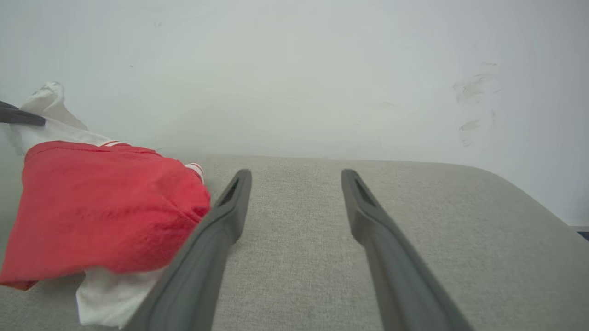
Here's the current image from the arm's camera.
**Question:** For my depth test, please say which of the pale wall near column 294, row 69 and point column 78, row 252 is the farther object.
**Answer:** pale wall near column 294, row 69

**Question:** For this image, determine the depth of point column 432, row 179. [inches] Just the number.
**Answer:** 14.3

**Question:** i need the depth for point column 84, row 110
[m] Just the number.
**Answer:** 0.639

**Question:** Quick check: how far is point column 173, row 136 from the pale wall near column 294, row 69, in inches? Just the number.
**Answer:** 15.6

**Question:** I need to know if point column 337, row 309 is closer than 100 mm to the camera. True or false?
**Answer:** False

